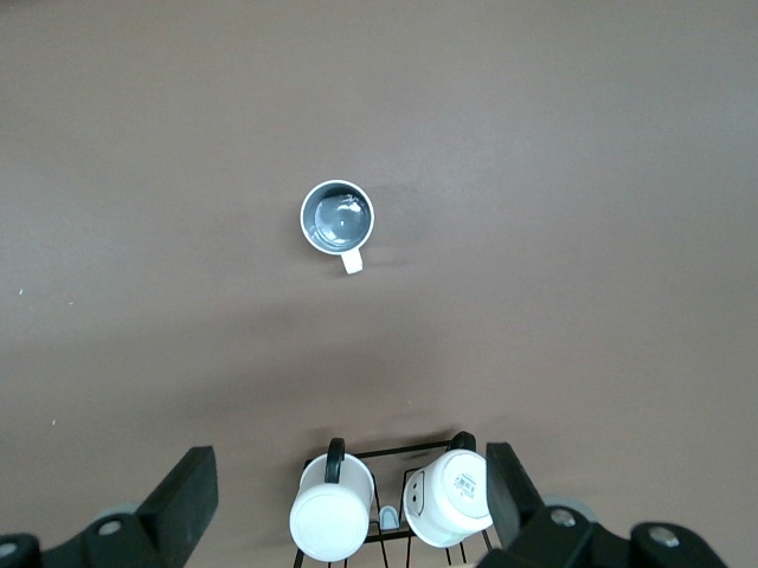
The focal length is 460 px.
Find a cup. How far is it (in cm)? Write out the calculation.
Pixel: (335, 496)
Edges: (298, 490), (368, 512)
Size in the image = √((368 − 298)² + (512 − 490)²) = 73 px
Physical size ≈ 8.3 cm
Depth = focal length × physical size / size in the image = 460 × 8.3 / 73 = 52.3 cm
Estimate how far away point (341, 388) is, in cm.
63.2
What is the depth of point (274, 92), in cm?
58.5
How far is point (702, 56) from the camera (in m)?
0.58
